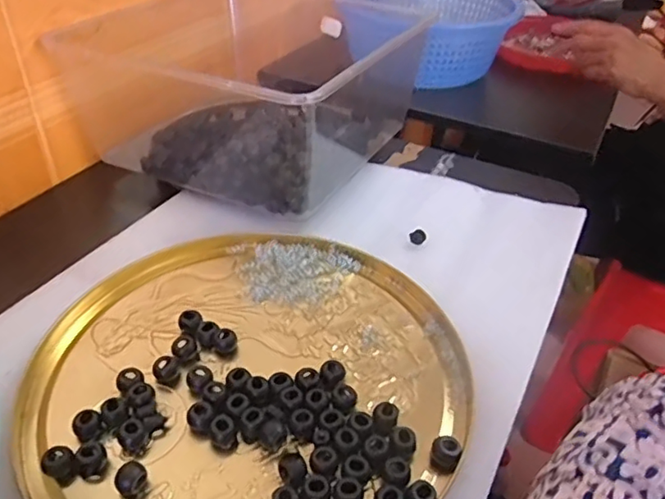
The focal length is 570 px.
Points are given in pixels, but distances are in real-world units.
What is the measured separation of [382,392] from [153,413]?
15.1 cm

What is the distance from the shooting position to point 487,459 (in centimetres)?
37.3

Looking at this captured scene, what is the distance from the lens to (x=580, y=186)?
35.74 inches

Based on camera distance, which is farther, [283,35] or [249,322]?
[283,35]

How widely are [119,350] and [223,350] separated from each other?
0.076 meters

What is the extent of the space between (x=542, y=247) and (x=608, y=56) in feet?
1.246

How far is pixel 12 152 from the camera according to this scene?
0.555m

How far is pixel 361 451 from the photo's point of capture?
1.123 ft

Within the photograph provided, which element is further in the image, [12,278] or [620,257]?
[620,257]

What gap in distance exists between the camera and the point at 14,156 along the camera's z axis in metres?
0.556

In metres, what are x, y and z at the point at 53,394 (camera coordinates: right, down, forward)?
(-0.185, 0.096, 0.377)

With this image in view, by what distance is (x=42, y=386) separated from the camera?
1.249 ft

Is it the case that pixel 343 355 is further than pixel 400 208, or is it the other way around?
pixel 400 208

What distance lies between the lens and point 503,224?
55.2cm

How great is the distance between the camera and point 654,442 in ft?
0.800

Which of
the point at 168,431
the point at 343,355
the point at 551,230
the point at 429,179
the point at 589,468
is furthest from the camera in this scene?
the point at 429,179

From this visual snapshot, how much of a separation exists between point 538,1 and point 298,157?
102.6cm

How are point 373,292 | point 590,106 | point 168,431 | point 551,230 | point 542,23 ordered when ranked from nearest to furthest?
point 168,431, point 373,292, point 551,230, point 590,106, point 542,23

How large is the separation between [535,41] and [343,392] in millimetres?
905

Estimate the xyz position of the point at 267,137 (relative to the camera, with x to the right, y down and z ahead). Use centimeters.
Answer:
(-5.7, -9.9, 50.6)

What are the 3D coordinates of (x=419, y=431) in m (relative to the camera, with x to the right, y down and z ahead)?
(0.056, 0.116, 0.365)

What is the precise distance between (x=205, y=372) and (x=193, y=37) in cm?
56.9

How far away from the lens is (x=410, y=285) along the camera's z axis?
1.533 ft
